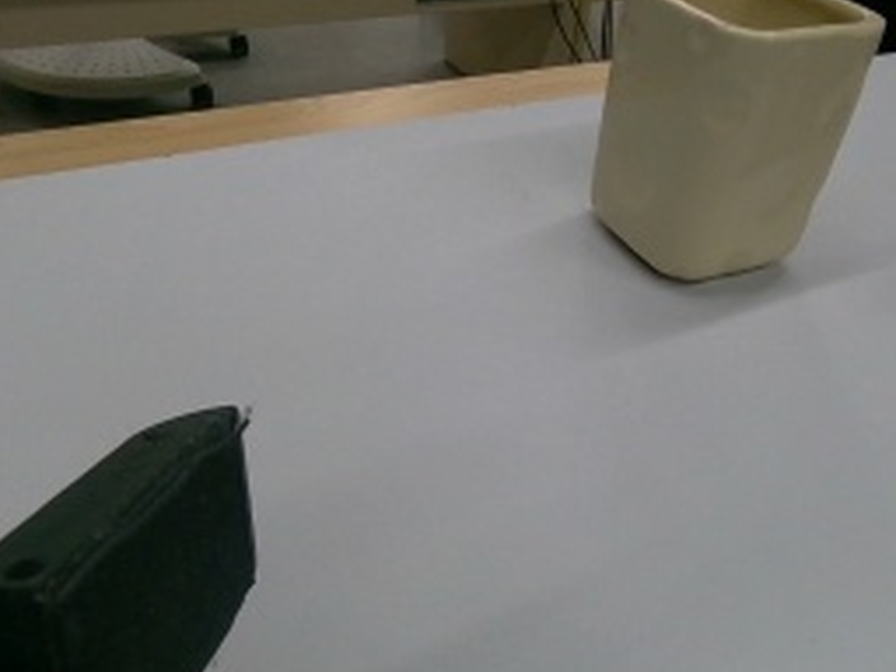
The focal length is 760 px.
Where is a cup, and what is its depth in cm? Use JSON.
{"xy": [743, 54], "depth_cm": 26.2}
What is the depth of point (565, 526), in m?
0.23
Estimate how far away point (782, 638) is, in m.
0.21
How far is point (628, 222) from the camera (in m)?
0.33
